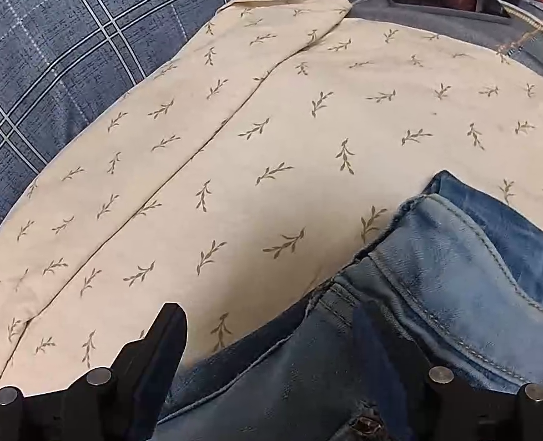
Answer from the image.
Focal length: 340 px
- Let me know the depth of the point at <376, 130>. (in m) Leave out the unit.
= 0.225
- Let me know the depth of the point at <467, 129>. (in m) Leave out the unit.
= 0.210
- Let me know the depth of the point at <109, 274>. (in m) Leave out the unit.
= 0.215
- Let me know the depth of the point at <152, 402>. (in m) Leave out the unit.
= 0.076
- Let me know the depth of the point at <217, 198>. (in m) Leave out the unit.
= 0.226
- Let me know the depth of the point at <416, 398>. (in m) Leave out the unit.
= 0.069
